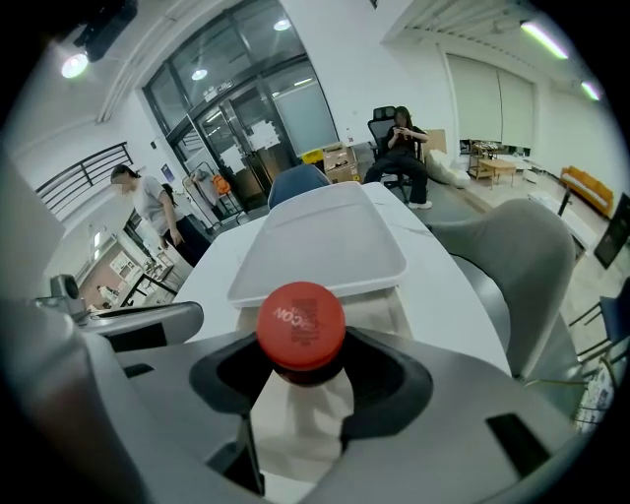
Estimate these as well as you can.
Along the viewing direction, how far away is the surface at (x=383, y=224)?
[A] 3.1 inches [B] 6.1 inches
[B] 6.1 inches
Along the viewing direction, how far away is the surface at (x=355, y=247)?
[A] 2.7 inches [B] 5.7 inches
[B] 5.7 inches
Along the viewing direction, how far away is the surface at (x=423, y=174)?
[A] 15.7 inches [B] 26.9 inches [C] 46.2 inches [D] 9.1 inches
[C] 46.2 inches
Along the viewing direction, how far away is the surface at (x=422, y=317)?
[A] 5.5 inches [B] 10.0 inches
[A] 5.5 inches
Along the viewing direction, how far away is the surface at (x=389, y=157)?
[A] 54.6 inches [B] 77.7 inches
[A] 54.6 inches
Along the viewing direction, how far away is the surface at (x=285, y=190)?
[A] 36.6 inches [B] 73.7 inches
[A] 36.6 inches
